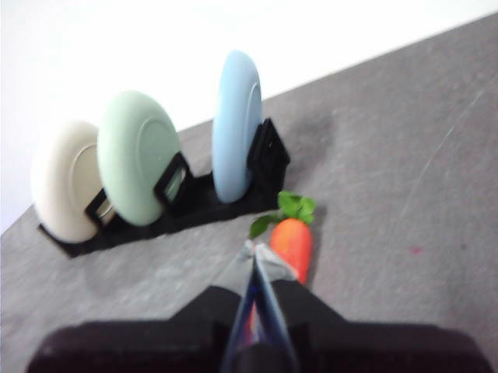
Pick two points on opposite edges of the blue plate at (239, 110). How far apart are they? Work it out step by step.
Real size: about 17.8 cm
Opposite edges: (223, 201), (248, 56)
Apparent size = sqrt((248 - 223)^2 + (201 - 56)^2) = 147 px
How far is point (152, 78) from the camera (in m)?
0.83
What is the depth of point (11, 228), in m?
0.88
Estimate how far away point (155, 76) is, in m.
0.83
